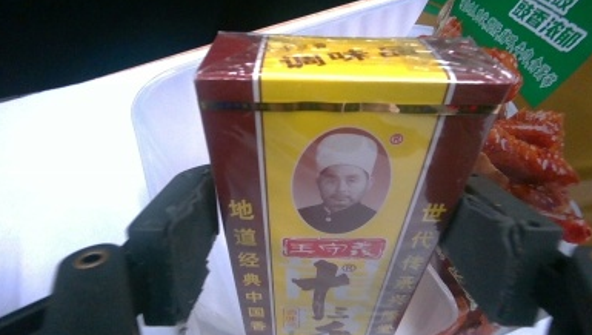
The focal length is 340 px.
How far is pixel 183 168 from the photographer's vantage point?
169mm

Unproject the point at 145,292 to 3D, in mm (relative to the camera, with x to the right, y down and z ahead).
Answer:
(-30, 25, 67)

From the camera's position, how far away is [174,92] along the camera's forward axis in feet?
0.508

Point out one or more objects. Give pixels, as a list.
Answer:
- clear plastic container (162, 114)

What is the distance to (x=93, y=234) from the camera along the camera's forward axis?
0.678 feet

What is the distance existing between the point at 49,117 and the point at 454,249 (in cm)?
32.2

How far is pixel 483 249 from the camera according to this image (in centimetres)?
7.3

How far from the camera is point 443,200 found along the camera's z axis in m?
0.078

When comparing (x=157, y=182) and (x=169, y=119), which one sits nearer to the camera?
(x=157, y=182)

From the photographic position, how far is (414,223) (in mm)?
82

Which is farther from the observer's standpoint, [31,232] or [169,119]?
[31,232]

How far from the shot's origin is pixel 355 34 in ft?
0.605

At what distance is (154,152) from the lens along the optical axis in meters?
0.131

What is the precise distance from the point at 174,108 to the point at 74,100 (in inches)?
7.78

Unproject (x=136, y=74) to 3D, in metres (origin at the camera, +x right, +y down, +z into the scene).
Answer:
(-0.151, -0.088, 0.314)

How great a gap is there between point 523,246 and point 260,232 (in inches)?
2.24

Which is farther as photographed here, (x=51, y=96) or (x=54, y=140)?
(x=51, y=96)
